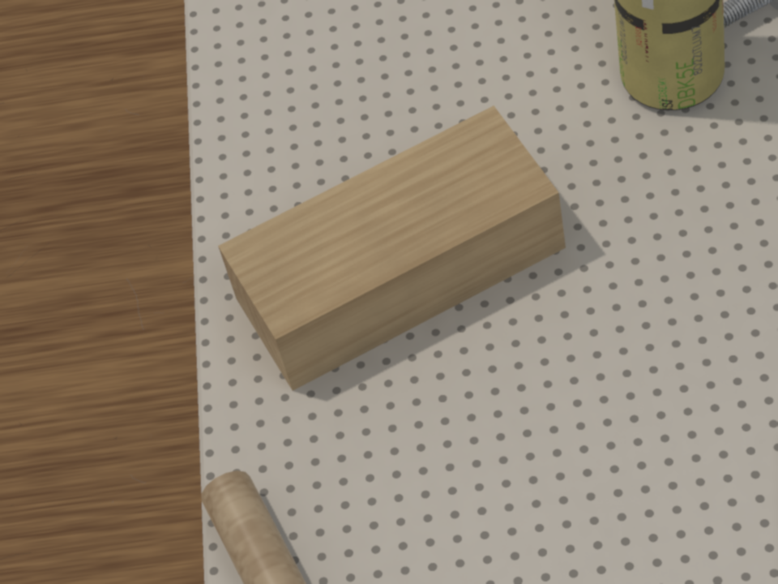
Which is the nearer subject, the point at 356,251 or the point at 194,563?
the point at 356,251

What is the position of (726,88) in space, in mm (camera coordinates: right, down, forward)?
(171, -103, 1167)

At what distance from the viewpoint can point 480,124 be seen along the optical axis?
3.664 feet

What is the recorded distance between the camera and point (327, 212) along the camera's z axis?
1.100 metres

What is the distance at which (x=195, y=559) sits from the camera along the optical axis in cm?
188.3

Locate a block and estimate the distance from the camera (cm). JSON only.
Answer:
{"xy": [394, 246], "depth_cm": 108.3}

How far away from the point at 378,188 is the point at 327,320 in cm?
7.4

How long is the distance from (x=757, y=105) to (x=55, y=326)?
3.296 feet

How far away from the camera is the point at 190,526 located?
6.236 ft

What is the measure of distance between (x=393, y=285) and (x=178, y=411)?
911 millimetres

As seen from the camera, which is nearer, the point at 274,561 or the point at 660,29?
the point at 274,561

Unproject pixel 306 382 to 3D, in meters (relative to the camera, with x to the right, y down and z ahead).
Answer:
(-0.039, 0.043, 1.102)

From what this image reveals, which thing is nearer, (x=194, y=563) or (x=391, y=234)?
(x=391, y=234)

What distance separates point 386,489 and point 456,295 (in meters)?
0.106

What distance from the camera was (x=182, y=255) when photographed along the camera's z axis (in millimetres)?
2056

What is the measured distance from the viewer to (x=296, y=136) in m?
1.187

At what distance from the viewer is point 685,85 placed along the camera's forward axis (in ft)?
3.749

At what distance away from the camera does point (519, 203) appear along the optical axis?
108.7cm
